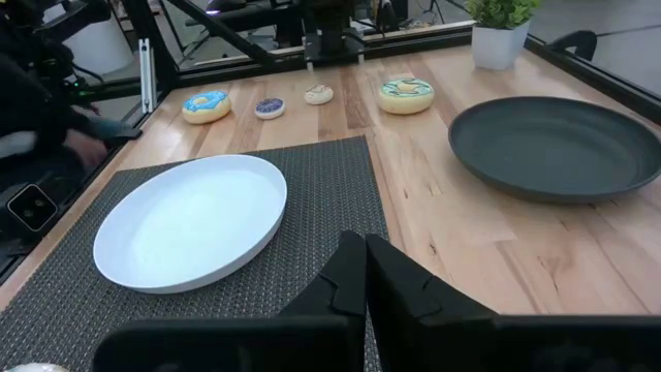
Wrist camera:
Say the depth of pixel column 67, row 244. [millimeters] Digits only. 361
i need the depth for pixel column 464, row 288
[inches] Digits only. 10.2
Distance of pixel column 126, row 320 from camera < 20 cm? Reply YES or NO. NO
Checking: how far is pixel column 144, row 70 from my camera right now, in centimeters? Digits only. 63.8
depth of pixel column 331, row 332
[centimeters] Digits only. 3.5
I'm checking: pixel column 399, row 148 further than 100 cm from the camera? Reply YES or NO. NO
